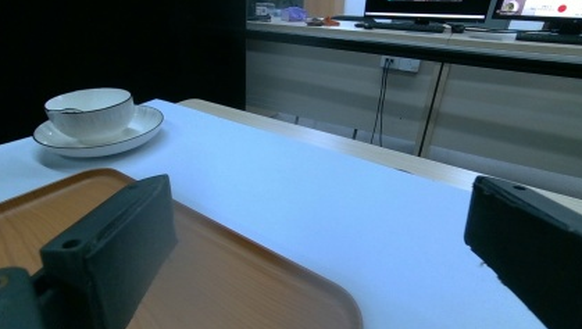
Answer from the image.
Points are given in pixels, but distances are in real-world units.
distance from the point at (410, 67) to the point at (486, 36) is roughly 31 centimeters
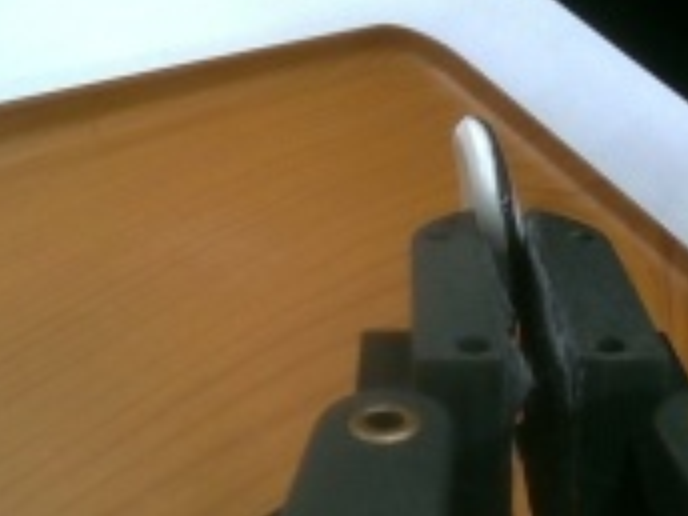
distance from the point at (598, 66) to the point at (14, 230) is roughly 41 centimeters
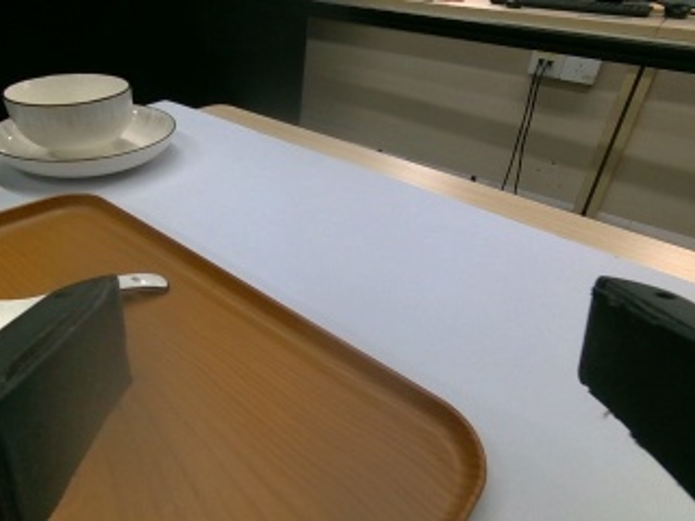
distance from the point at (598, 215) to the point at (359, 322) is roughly 132 centimeters
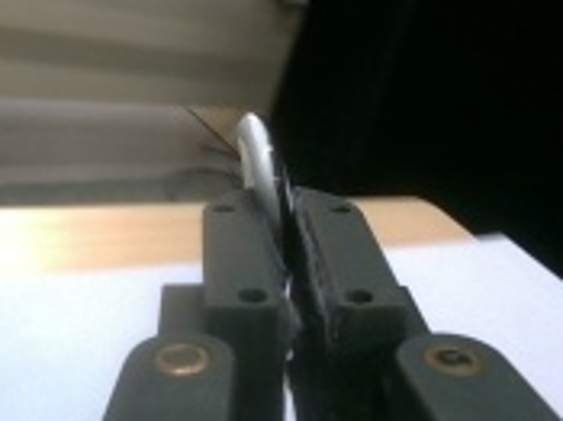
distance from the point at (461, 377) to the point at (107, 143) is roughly 190 centimeters
